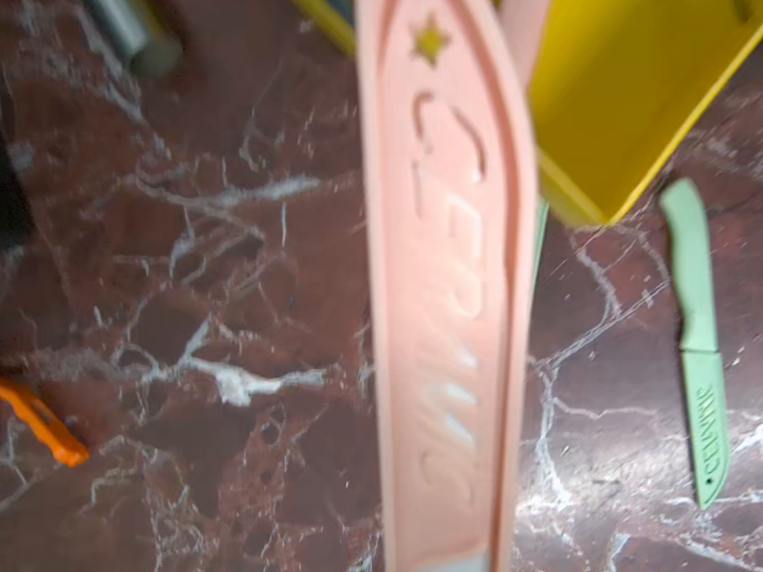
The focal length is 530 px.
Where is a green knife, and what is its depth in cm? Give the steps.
Position in the image: (680, 198)
Endpoints: (679, 181), (718, 493)
Span in the image = √((718 − 679)² + (493 − 181)²) = 314 px
Actual span ≈ 16.4 cm
Depth = focal length × actual span ÷ span in the image = 530 × 16.4 ÷ 314 = 27.7 cm
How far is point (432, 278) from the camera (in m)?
0.07
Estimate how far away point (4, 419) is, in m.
0.33
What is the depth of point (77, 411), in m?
0.33
